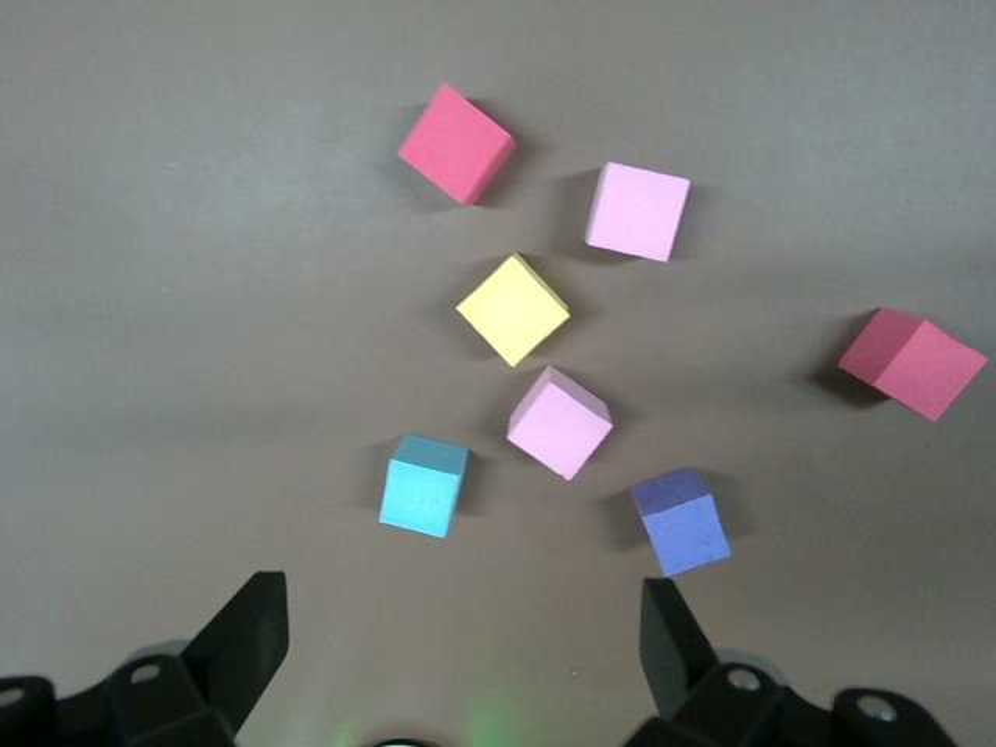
Operator: If a banner gradually covered the image from the top down, which of the pinkish-red block at <900, 354> or the matte purple foam cube at <638, 206> would be hidden first?
[A] the pinkish-red block [B] the matte purple foam cube
Robot: B
Operator: To keep the matte purple foam cube at <638, 206> from colliding with the pinkish-red block at <900, 354>, which sideways direction in the image should it not be moved, left or right?
[A] left [B] right
Robot: B
Operator: If a pointer moved straight across the picture from left to right, would it pass the pink block at <458, 147> before the pinkish-red block at <900, 354>?
[A] yes [B] no
Robot: A
Operator: If the matte purple foam cube at <638, 206> were nudged slightly to the left in the image, would the gap between it and the pink block at <458, 147> in the photo shrink?
[A] yes [B] no
Robot: A
